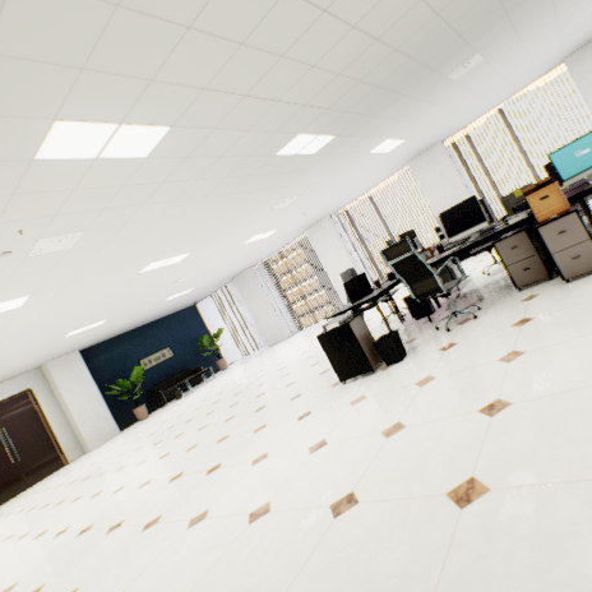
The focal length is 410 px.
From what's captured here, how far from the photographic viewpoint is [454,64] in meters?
5.44

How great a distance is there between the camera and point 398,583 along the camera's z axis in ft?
5.22

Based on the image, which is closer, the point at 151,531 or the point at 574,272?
the point at 151,531

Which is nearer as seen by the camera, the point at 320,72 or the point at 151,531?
the point at 151,531

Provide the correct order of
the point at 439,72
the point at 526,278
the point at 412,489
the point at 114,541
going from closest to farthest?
1. the point at 412,489
2. the point at 114,541
3. the point at 526,278
4. the point at 439,72

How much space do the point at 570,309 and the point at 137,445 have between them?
8.48 m

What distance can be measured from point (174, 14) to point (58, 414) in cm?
1339

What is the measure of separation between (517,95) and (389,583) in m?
11.0

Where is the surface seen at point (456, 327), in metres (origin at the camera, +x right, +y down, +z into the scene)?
(1.85, 0.35, 4.61)

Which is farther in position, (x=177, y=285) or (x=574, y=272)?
(x=177, y=285)

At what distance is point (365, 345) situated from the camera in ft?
15.2

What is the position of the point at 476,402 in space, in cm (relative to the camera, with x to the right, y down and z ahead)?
(118, 69, 263)

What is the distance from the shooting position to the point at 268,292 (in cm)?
1551

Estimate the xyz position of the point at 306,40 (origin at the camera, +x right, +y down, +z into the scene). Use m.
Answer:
(0.10, -2.13, 3.30)

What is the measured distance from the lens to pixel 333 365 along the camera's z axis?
15.6 feet

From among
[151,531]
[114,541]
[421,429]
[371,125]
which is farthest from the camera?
[371,125]

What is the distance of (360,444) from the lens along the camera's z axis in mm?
2978

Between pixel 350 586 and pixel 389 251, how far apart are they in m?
3.51

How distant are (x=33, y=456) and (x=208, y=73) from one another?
1295 centimetres

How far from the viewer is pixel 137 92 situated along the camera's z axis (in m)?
2.96

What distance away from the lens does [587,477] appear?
1.56 meters

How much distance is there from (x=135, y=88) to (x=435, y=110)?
5.98 metres

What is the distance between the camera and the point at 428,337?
484 centimetres
